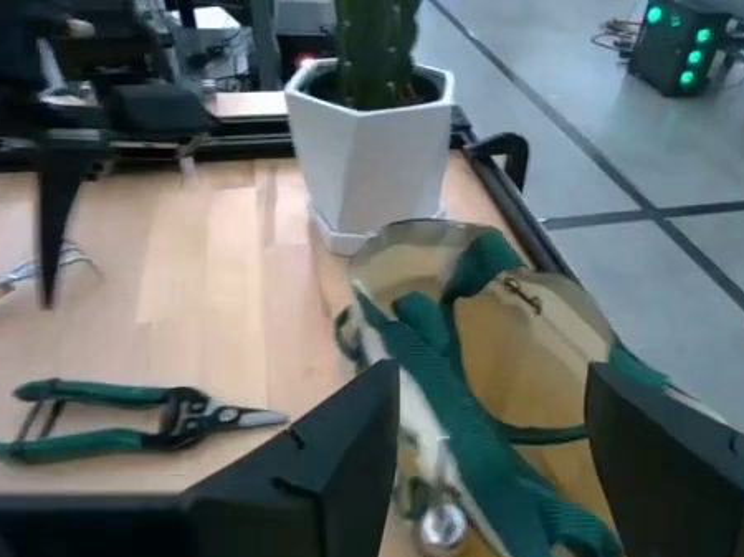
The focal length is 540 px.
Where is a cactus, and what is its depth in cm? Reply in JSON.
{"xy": [386, 65], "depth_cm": 40.9}
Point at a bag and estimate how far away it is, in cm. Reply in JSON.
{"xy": [491, 329], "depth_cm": 29.3}
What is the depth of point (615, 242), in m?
2.09
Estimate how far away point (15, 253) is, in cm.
44.8
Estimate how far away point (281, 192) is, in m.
0.56
